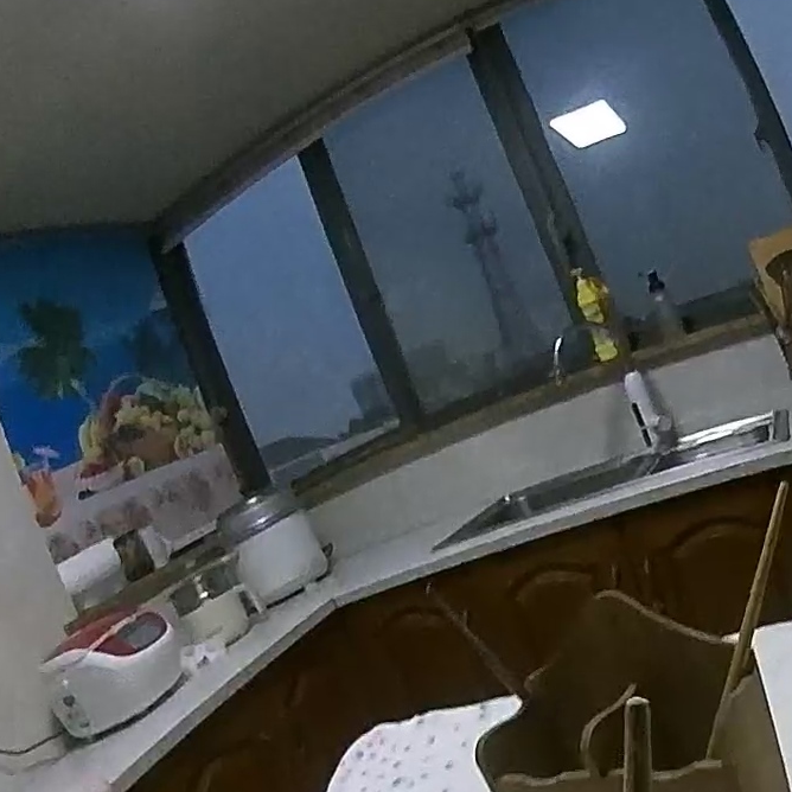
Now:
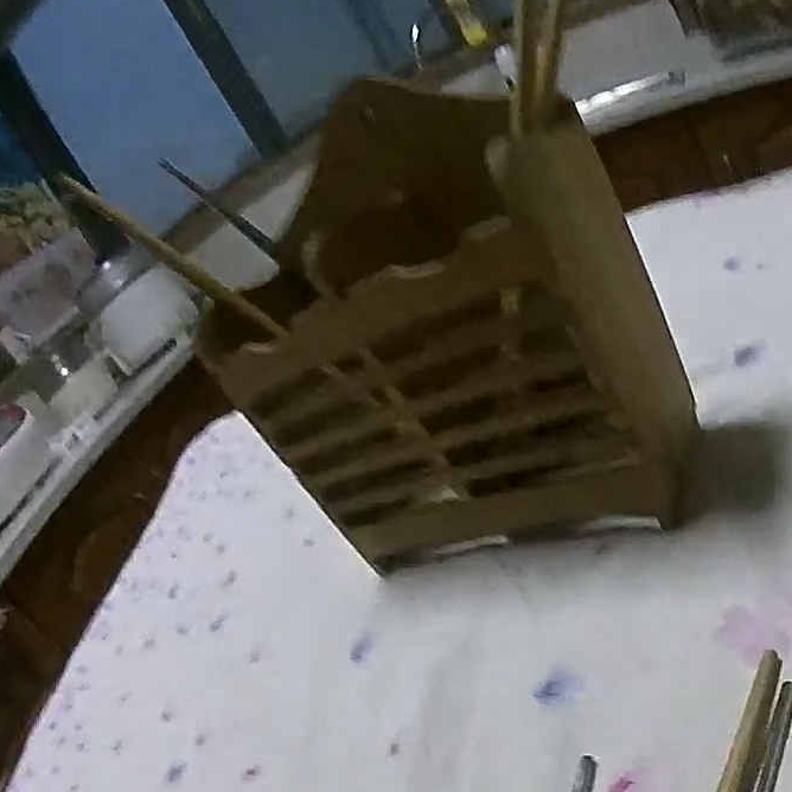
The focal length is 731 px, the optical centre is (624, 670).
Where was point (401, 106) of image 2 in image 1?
[641, 626]
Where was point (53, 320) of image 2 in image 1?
[190, 530]
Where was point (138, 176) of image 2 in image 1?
[285, 413]
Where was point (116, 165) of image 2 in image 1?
[267, 396]
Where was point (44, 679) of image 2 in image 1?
out of view
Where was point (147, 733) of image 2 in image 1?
out of view
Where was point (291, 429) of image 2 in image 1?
out of view
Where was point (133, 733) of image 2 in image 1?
out of view
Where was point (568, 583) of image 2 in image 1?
out of view
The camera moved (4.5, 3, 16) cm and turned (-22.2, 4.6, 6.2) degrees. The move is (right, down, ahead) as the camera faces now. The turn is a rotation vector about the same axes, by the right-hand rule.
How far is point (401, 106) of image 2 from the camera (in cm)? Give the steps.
Same point in image 1: (641, 626)
Lens distortion: too large to triangulate
Depth by eye ≈ 18.8 cm
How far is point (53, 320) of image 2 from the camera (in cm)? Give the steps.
Same point in image 1: (190, 530)
Lens distortion: too large to triangulate
Depth by eye ≈ 141.3 cm
